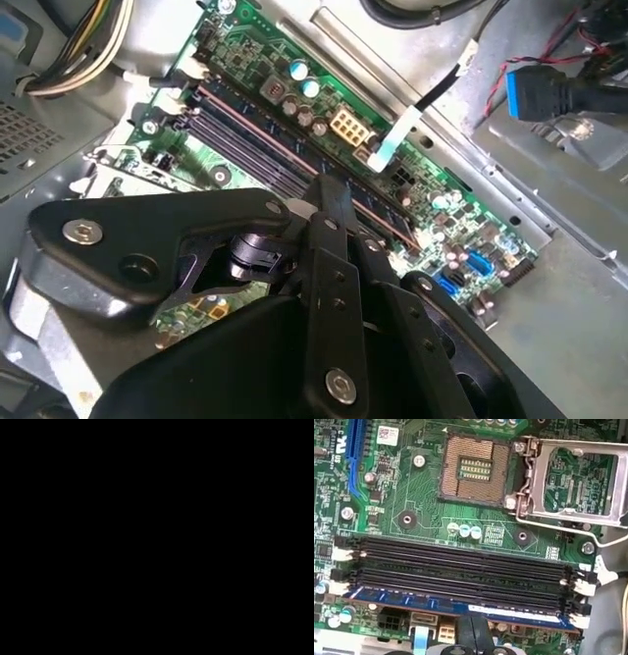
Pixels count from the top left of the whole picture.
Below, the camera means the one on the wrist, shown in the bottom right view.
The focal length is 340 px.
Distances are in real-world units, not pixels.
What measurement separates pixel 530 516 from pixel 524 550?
0.075ft

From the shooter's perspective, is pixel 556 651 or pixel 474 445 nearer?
pixel 474 445

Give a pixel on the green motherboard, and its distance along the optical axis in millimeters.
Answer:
(404,495), 216 millimeters

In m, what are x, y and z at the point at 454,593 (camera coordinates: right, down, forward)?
(-0.011, 0.036, 0.220)

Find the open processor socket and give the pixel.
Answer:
(472, 470)

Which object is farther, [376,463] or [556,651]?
[556,651]

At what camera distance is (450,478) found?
0.707 feet

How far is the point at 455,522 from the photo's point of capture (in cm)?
22.0

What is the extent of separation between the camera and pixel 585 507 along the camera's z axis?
223 mm

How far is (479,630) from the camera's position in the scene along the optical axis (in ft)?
0.481

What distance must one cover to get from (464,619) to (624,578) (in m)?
0.131

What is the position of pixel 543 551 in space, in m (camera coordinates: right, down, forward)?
(0.047, 0.010, 0.226)

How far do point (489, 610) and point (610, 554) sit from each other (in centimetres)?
9.7

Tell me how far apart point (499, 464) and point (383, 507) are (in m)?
0.079

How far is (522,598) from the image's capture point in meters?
0.223

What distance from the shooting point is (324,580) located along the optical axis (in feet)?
0.719

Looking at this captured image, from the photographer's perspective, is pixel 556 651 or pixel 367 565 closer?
pixel 367 565

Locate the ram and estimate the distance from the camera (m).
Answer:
(396, 598), 0.204 m

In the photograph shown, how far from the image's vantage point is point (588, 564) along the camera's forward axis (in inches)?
9.03

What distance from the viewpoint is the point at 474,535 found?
0.214 m
